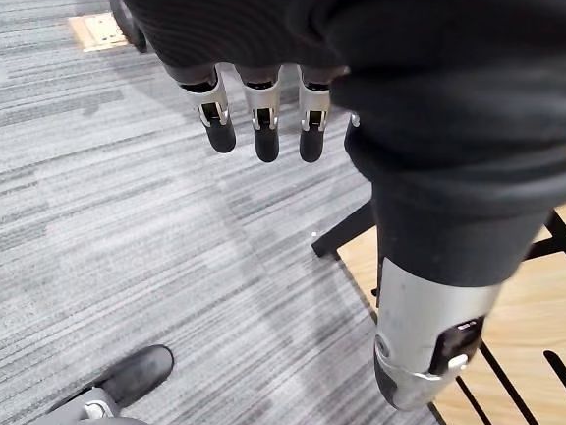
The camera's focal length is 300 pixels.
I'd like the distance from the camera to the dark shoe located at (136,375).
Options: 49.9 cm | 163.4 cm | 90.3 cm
49.9 cm
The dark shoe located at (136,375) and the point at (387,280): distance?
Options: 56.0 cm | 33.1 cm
56.0 cm
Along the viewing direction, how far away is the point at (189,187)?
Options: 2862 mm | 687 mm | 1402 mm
687 mm
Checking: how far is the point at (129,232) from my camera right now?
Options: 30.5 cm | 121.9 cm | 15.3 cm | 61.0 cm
61.0 cm
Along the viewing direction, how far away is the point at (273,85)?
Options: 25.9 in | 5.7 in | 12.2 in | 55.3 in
5.7 in
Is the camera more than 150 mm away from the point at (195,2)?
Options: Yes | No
No
